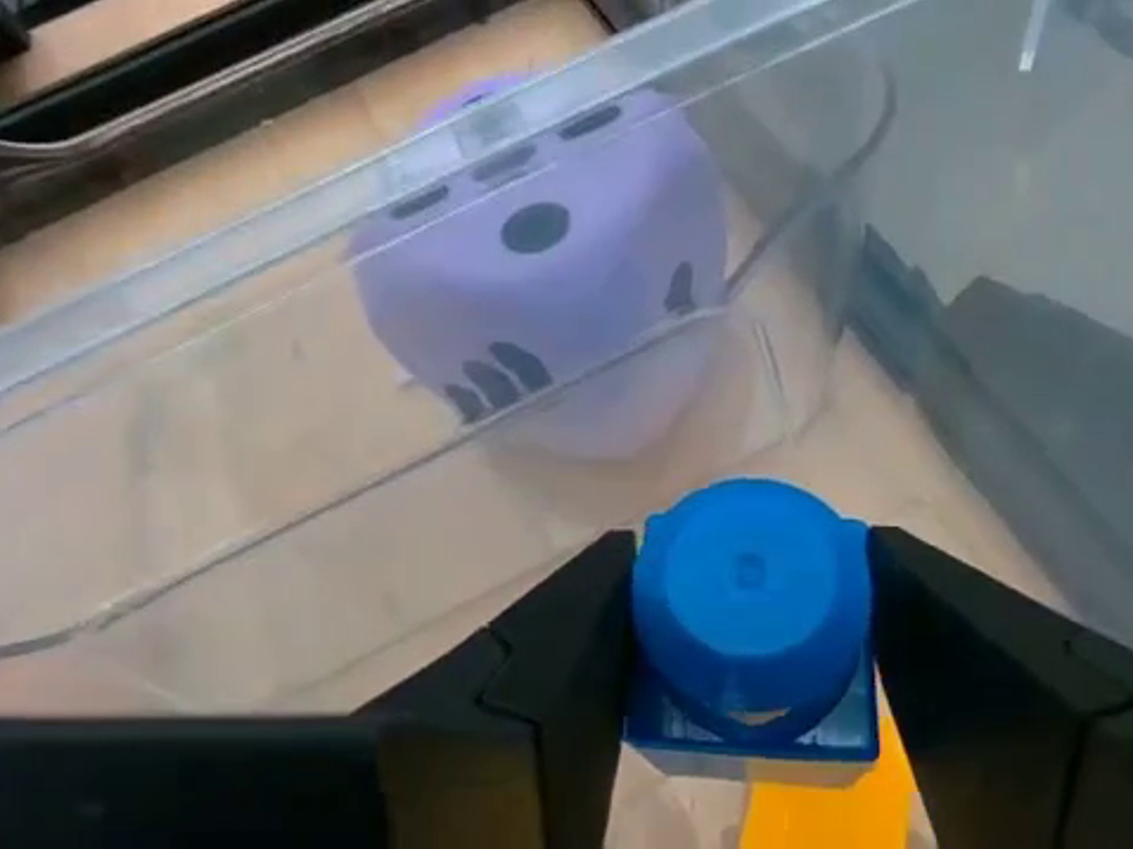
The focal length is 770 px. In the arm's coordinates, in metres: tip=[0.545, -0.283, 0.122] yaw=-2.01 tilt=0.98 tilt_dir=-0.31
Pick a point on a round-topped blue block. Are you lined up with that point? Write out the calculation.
Round-topped blue block: at (747, 591)
Going straight down, the gripper lands at: (748, 556)
Gap right in the picture ≈ 0.001 m
Gap up in the picture ≈ -0.015 m
Picture right, in the arm's axes = (cos(yaw), sin(yaw)) = (cos(-2.01), sin(-2.01)) = (-0.425, -0.905)
Picture up, in the arm's axes = (-sin(yaw), cos(yaw)) = (0.905, -0.425)
Move = gap right × picture right + gap up × picture up = 0.001 × (-0.425, -0.905) + (-0.015) × (0.905, -0.425) = (-0.014, 0.005) m
Goal = tip + move = (0.545, -0.283) + (-0.014, 0.005) = (0.531, -0.278) m
Distance to move = √((-0.014)² + 0.005²) = 0.015 m
Lined up (within 0.02 m)? 0.015 < 0.02, so yes
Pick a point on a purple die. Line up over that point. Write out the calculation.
Purple die: at (548, 269)
Going straight down, the gripper lands at: (748, 556)
Gap right in the picture ≈ -0.041 m
Gap up in the picture ≈ 0.076 m
Picture right, in the arm's axes = (cos(yaw), sin(yaw)) = (cos(-2.01), sin(-2.01)) = (-0.425, -0.905)
Picture up, in the arm's axes = (-sin(yaw), cos(yaw)) = (0.905, -0.425)
Move = gap right × picture right + gap up × picture up = -0.041 × (-0.425, -0.905) + 0.076 × (0.905, -0.425) = (0.086, 0.005) m
Goal = tip + move = (0.545, -0.283) + (0.086, 0.005) = (0.631, -0.278) m
Distance to move = √(0.086² + 0.005²) = 0.086 m
Lined up already (within 0.02 m)? 0.086 ≥ 0.02, so no
